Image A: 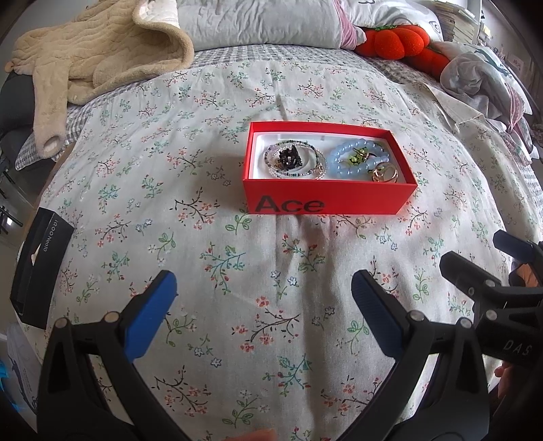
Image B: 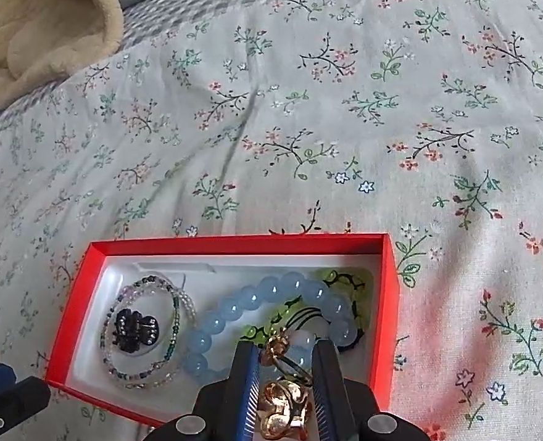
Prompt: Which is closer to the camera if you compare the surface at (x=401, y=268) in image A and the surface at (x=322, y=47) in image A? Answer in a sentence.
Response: The surface at (x=401, y=268) in image A is the nearer one.

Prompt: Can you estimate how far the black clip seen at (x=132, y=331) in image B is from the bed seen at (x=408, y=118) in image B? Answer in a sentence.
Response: My estimate is 23.4 cm.

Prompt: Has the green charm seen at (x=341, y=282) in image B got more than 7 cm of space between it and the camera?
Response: yes

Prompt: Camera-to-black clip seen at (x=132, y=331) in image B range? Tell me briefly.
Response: Depth: 18.6 cm.

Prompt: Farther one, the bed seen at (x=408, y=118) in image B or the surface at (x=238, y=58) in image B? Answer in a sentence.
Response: That's the surface at (x=238, y=58) in image B.

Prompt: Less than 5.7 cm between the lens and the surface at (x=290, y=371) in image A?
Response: no

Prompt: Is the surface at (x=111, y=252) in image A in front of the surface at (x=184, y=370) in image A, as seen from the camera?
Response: no

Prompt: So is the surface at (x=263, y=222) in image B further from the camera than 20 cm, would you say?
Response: yes

